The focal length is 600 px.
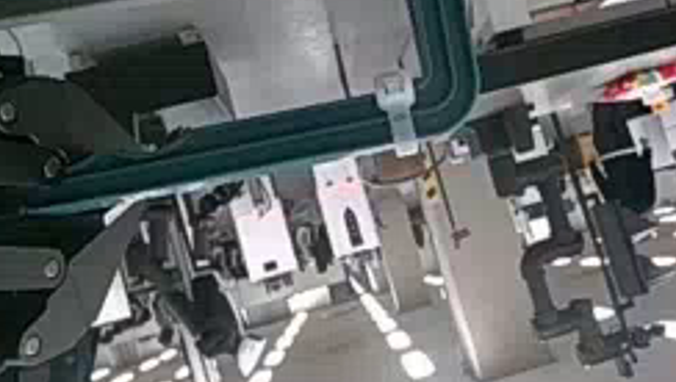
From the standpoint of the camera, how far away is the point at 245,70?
125.96 inches

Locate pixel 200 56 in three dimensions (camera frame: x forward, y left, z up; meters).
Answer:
(2.525, 0.550, 0.547)

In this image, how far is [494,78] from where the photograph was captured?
1.392 metres

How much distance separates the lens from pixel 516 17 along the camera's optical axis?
1.438 meters

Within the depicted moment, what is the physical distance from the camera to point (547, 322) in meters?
1.697

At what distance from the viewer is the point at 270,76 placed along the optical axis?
3.385 m

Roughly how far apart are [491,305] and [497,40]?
4.161 m

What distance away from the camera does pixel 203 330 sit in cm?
239.5

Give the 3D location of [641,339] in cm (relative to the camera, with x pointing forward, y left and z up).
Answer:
(169.5, -90.3, -44.3)

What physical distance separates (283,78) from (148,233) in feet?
4.532

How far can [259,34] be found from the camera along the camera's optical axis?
280.6 cm

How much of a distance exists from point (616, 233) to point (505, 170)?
2.689 meters

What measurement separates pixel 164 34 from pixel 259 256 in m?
3.702

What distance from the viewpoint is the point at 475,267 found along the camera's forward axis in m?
5.248

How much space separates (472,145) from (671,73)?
0.616 m

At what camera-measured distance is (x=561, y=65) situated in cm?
140.5

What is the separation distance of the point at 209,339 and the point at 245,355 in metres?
0.232

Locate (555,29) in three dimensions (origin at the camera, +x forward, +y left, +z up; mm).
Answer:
(1546, -574, 429)
